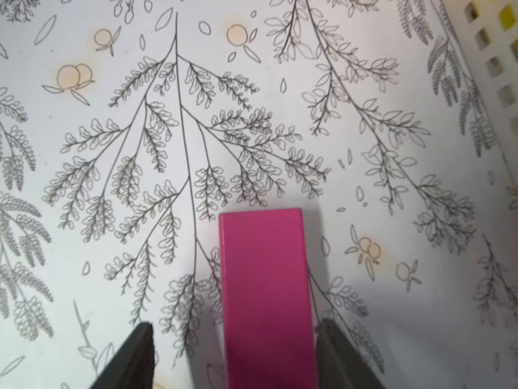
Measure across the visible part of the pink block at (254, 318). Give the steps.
Real span ≈ 2.8 cm
Edge pixels: (224, 321), (310, 314)
Span in the image = √((310 − 224)² + (321 − 314)²) = 86 px
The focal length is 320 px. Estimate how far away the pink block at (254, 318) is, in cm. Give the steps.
Depth = focal length × real span ÷ span in the image = 320 × 2.8 ÷ 86 = 10.4 cm
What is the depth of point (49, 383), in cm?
11.0
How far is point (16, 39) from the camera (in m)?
0.133
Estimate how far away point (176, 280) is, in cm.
11.8
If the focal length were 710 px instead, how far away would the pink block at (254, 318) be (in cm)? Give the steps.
Depth = focal length × real span ÷ span in the image = 710 × 2.8 ÷ 86 = 23.1 cm
